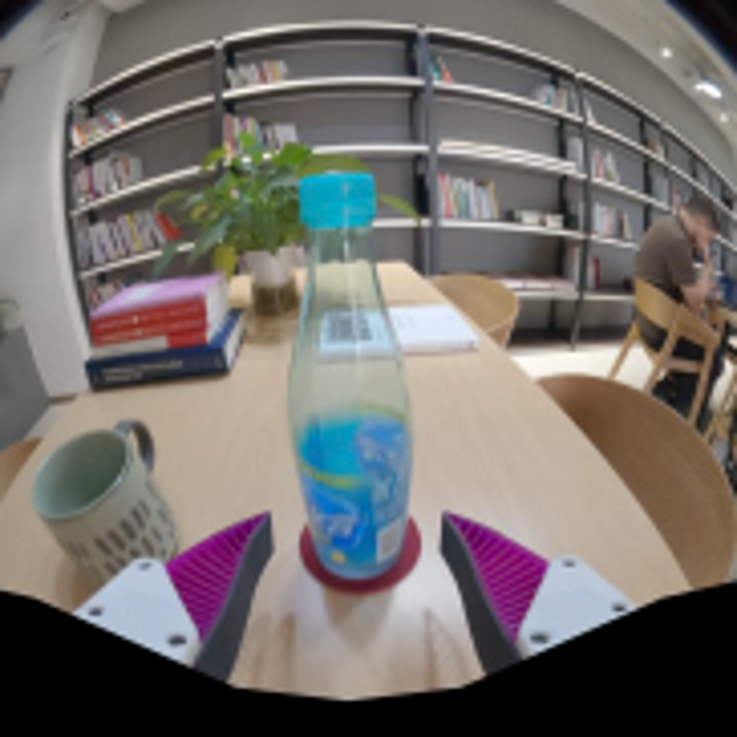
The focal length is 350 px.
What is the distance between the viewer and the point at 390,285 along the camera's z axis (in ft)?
2.870

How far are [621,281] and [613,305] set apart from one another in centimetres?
23.8

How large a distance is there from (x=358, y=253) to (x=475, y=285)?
0.936 meters

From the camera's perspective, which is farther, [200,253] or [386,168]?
[386,168]

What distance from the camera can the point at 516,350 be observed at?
2.260 m

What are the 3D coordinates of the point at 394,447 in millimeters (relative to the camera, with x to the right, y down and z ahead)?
(13, 37, 162)

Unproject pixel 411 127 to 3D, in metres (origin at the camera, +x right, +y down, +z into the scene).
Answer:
(0.279, -1.470, 1.779)

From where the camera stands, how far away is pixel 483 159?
1898 millimetres

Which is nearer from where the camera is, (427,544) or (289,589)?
(289,589)

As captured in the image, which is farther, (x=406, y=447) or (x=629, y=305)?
(x=629, y=305)

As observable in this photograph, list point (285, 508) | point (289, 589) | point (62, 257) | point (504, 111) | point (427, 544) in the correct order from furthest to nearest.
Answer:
point (504, 111) > point (62, 257) > point (285, 508) > point (427, 544) > point (289, 589)

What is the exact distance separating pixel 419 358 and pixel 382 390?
0.365 metres

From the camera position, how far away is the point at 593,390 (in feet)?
1.581

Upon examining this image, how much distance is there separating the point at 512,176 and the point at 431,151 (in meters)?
0.764

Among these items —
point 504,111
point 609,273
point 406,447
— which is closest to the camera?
point 406,447

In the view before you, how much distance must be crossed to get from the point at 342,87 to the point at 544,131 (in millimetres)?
1420

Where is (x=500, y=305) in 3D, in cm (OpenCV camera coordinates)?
(35.2, -16.9, 89.1)

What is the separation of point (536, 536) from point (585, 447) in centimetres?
13.9

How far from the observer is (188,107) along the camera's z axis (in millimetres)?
1311

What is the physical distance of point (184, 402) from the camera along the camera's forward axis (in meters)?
0.417

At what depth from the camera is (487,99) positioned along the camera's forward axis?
1.554 meters

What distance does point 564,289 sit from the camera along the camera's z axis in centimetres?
205.9

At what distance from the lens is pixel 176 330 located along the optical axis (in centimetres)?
44.8
